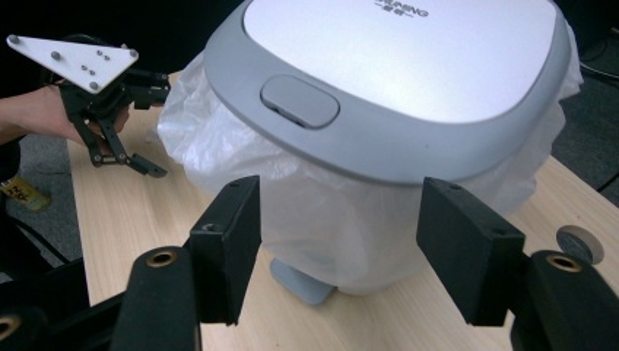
Euclidean the point at 380,151–the liner bag at 221,139: 3.0 inches
direct distance the point at 288,322–the point at 304,72: 10.4 inches
camera-to-point at 196,92 distance: 7.4 inches
